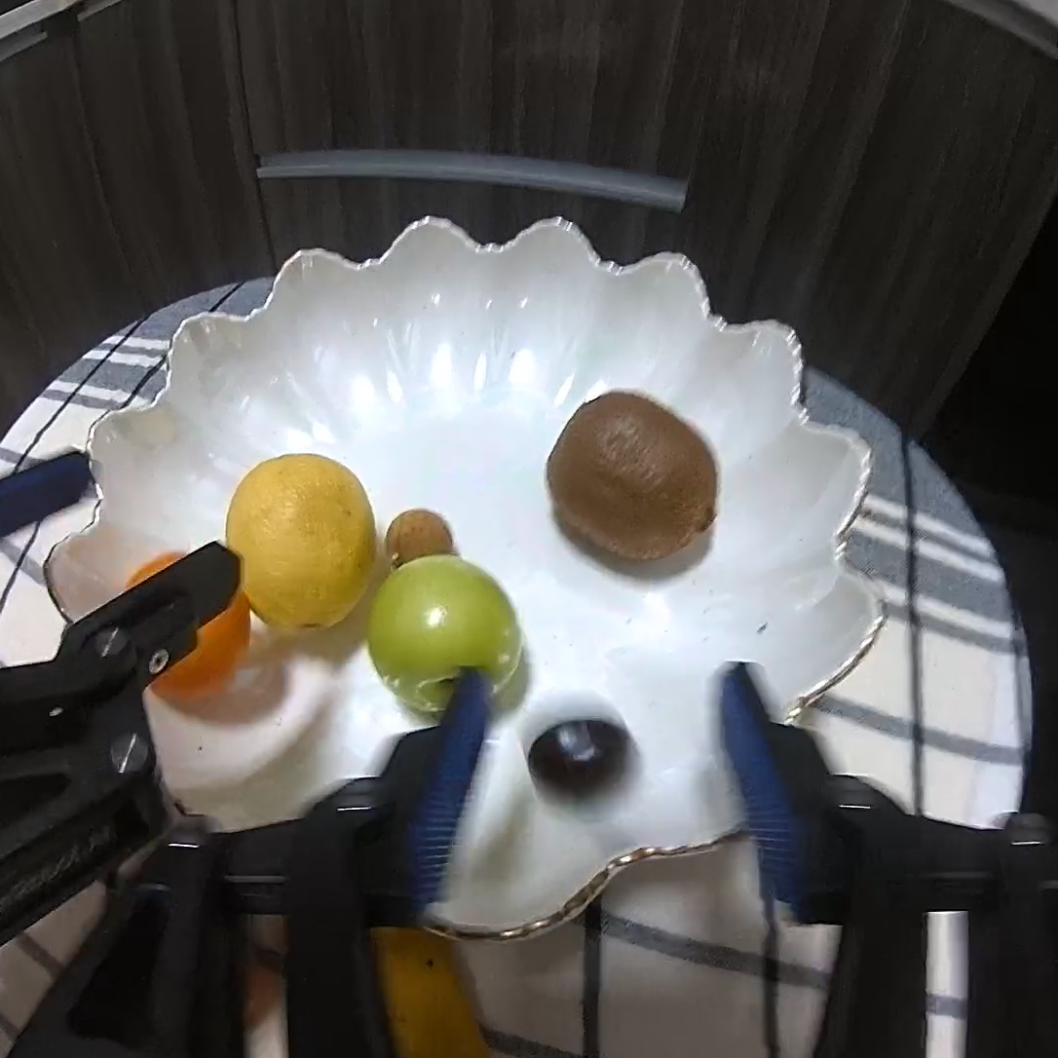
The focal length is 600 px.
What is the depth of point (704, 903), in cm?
16.3
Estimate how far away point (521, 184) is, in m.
0.611
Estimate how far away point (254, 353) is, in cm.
22.5
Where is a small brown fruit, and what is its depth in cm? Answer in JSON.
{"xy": [628, 472], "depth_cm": 19.7}
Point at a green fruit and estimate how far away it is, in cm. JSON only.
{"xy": [438, 618], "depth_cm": 16.2}
